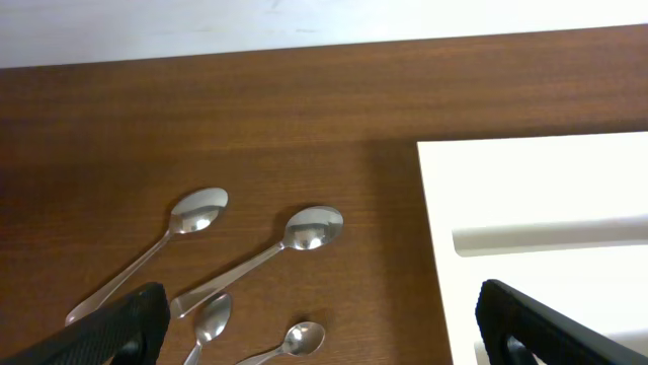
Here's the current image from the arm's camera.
Q1. Looking down the gripper's axis, how far ahead of the tips is the shiny metal spoon near x=213, y=318?
A1. 147 mm along the approach axis.

Q2. To center the shiny metal spoon near x=213, y=318 on the gripper's axis, what sideways and vertical motion is required?
A2. The offset is 104 mm to the left and 175 mm down.

